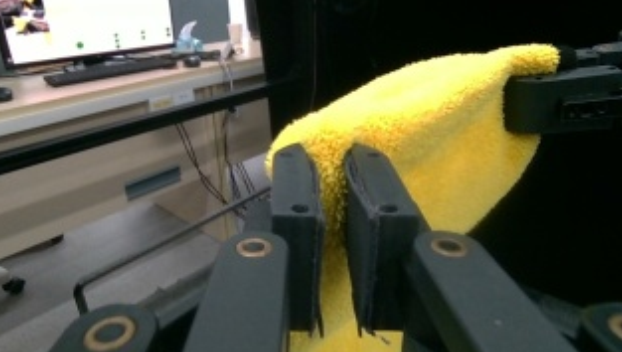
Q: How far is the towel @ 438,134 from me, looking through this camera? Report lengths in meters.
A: 0.142 m.
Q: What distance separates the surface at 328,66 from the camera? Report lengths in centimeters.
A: It's 145.2 cm away.
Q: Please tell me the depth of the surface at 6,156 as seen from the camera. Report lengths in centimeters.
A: The camera is 81.6 cm from the surface at 6,156.
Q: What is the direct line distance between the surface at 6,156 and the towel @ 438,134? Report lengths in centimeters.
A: 93.7 cm or so.
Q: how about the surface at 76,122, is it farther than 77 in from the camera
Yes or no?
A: no
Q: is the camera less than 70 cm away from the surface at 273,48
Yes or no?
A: no
